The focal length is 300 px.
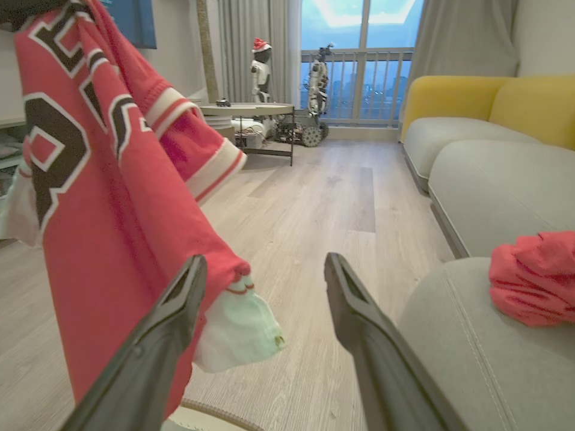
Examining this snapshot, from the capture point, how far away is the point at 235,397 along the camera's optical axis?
635 millimetres

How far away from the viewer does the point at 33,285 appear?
3.163 feet

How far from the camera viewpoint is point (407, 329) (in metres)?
0.502

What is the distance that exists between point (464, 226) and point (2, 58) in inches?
84.06

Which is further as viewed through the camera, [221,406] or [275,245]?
[275,245]

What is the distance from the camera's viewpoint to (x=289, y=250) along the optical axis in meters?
1.216

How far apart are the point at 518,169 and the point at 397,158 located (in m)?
1.794

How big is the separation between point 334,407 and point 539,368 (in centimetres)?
43.1

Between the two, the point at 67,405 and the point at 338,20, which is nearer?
the point at 67,405

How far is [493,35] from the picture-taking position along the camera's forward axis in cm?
287.7

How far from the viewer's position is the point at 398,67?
11.582ft

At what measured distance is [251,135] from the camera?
9.691ft

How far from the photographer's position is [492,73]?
2.925 meters

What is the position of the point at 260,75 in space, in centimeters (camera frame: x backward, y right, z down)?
(-313.3, -27.9, -146.3)

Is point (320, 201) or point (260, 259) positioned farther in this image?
point (320, 201)

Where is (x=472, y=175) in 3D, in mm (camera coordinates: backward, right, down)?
(-1127, 658, -143)

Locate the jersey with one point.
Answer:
[119, 209]

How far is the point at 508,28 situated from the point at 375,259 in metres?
3.085
